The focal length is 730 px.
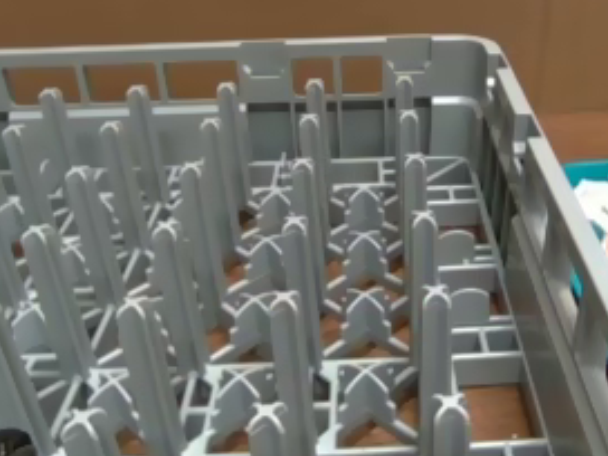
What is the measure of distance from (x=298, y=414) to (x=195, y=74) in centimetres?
28.0

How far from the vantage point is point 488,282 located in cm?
37.4

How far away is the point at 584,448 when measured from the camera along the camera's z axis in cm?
23.2

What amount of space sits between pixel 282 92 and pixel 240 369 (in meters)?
0.213

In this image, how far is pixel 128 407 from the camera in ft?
1.018

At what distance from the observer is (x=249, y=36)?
593 millimetres

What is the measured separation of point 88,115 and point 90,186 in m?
0.150

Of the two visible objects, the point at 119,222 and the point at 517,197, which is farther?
the point at 119,222

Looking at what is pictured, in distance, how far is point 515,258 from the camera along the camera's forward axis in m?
0.349

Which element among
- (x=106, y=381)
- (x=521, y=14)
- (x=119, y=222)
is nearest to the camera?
(x=106, y=381)

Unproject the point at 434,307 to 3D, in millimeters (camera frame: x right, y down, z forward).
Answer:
(48, 29, 259)

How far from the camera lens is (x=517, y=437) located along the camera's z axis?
0.304 metres

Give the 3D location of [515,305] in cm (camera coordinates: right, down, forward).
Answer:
(10.2, 3.7, 34.2)

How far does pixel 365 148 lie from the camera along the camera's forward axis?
0.496 metres

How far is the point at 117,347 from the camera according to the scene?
1.202ft

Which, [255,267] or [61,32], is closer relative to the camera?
[255,267]

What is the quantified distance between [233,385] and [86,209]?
0.120 meters

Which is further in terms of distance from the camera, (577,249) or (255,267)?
(255,267)

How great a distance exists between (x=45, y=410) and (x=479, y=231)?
24.7 cm

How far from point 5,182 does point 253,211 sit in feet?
0.562

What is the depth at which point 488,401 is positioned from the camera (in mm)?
323

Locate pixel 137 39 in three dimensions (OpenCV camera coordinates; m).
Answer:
(-0.133, -0.153, 0.606)

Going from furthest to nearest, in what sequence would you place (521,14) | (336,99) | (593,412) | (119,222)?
(521,14) → (336,99) → (119,222) → (593,412)
